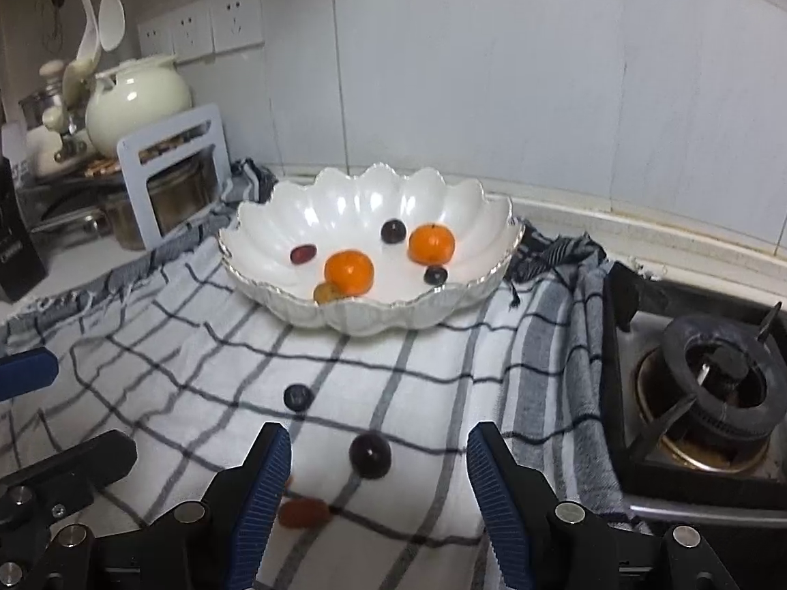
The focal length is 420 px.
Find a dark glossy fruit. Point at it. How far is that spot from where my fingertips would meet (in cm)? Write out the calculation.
Where the fingertips would meet: at (382, 433), depth: about 12.9 cm
Dark glossy fruit: at (370, 453), depth: about 23.8 cm
Forward = object depth - fingertip depth = 23.8 - 12.9 = 10.9 cm
Right of the fingertips: about -0.6 cm
Down from the fingertips: about 4.3 cm
Straight-line distance = sqrt(forward^2 + right^2 + down^2) = sqrt(10.9^2 + (-0.6)^2 + 4.3^2) = 11.7 cm
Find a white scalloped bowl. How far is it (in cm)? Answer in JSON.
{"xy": [339, 210], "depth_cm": 48.3}
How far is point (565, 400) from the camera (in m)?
0.255
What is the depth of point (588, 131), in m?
0.394
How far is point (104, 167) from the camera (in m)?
0.455
